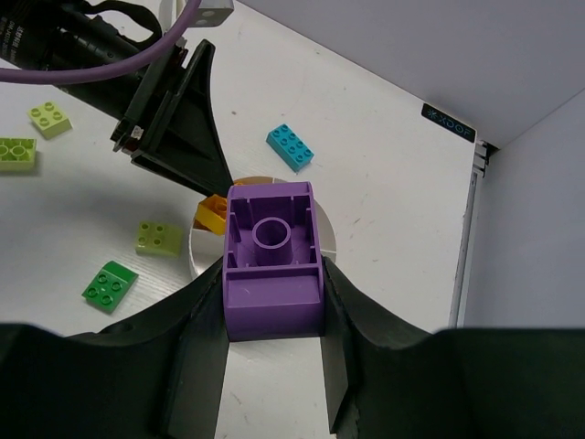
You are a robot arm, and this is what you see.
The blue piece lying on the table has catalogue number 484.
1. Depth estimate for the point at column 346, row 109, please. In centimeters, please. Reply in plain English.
I'd say 57.9 centimeters.
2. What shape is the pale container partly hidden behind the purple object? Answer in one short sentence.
The pale container is round.
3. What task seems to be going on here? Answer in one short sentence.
Robot grippers seem to be picking up and sorting toy bricks.
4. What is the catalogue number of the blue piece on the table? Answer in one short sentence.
The blue piece has catalogue number 484.
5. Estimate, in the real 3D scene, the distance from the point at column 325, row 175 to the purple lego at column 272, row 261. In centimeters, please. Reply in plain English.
Just about 40.5 centimeters.
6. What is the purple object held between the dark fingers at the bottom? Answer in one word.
Brick
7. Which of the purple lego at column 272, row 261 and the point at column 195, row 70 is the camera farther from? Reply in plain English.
Probably the point at column 195, row 70.
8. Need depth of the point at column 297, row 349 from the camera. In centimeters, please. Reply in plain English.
The camera is 41.6 centimeters from the point at column 297, row 349.
